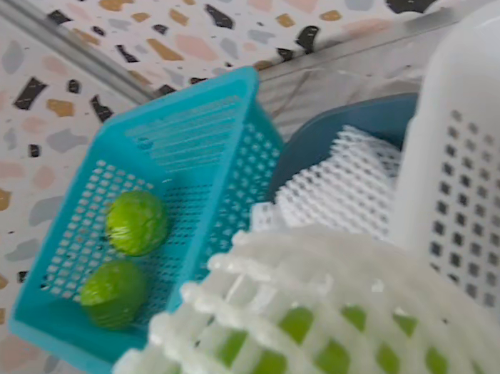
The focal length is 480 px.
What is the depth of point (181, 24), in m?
0.635
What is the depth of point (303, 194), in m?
0.332
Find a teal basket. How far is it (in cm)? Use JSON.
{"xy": [195, 145], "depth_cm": 56.5}
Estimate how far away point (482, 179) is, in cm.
26.3
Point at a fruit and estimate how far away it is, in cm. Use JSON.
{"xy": [138, 220], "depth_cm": 55.7}
